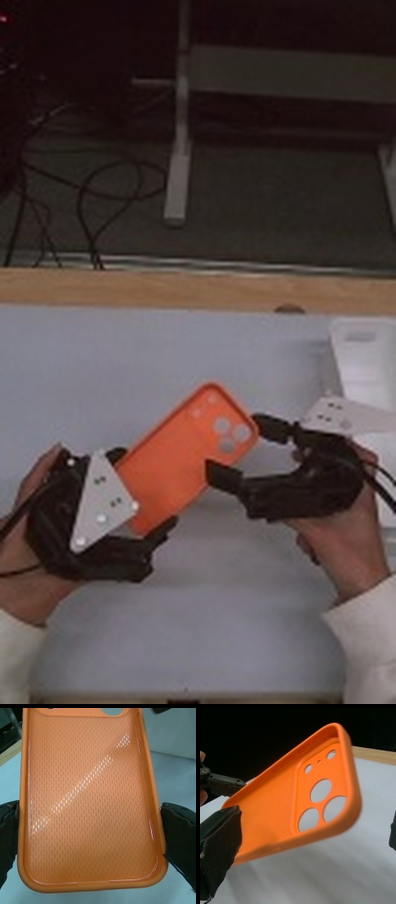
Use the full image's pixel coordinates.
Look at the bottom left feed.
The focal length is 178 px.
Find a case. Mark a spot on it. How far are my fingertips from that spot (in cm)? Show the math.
Where the fingertips would meet: pixel (88, 818), depth ≈ 11.4 cm
Case: pixel (88, 801), depth ≈ 9.6 cm
Forward = object depth − fingertip depth = 9.6 − 11.4 = -1.8 cm
Right of the fingertips ≈ -0.1 cm
Down from the fingertips ≈ -1.0 cm
Distance = √(forward² + right² + down²) = √((-1.8)² + (-0.1)² + (-1.0)²) = 2.1 cm
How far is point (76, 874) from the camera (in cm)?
8.7
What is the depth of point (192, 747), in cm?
25.6
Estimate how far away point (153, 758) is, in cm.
29.8
